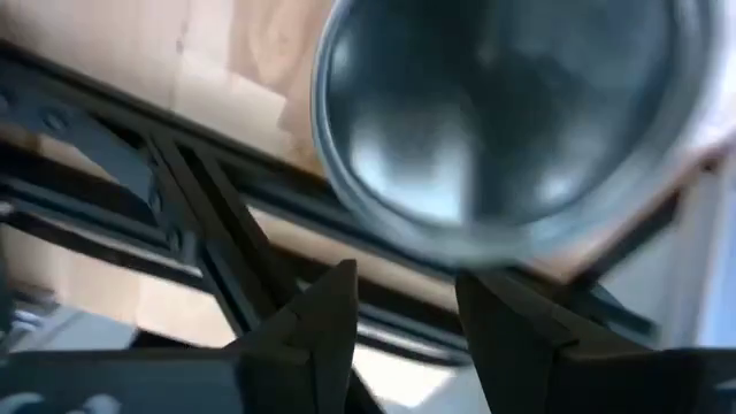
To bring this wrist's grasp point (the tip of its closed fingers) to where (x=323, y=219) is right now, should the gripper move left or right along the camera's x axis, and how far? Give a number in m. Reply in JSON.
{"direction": "left", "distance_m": 0.030}

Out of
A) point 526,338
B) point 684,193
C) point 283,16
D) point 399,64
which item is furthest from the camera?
point 684,193

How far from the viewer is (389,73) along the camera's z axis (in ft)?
0.40

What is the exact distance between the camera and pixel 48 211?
0.513ft

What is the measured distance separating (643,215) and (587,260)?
33 mm

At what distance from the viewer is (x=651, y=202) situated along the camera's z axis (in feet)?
0.57

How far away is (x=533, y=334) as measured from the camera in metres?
0.07

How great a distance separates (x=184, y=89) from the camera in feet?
0.52

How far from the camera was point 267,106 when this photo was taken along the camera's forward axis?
0.16 meters

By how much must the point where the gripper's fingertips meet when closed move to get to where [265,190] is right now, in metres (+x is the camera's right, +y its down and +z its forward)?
(-0.053, -0.028, 0.040)

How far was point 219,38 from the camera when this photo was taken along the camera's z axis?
5.78 inches

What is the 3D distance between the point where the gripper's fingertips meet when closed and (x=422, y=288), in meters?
0.07

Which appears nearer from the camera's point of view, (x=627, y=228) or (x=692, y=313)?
(x=692, y=313)

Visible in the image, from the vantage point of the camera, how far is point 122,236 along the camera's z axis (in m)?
0.16

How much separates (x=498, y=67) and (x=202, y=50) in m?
0.12

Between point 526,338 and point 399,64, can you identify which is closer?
point 526,338

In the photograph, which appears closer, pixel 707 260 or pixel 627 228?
pixel 707 260

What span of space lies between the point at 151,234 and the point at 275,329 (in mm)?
126

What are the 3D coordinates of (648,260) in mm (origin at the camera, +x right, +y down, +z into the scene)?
(140, 25, 187)

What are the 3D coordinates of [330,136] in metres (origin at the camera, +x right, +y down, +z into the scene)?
(-0.014, -0.026, 0.129)

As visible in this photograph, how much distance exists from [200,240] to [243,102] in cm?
7.7

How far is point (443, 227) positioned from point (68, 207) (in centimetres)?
15.6

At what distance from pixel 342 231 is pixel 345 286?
0.07 meters

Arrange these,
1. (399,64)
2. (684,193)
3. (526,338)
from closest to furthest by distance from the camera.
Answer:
(526,338), (399,64), (684,193)

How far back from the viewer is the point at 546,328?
0.213 ft

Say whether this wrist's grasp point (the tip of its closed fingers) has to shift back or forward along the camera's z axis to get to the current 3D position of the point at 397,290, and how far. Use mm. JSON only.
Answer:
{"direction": "forward", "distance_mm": 72}

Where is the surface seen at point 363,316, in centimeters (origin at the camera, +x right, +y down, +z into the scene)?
(-0.4, 4.9, 17.4)
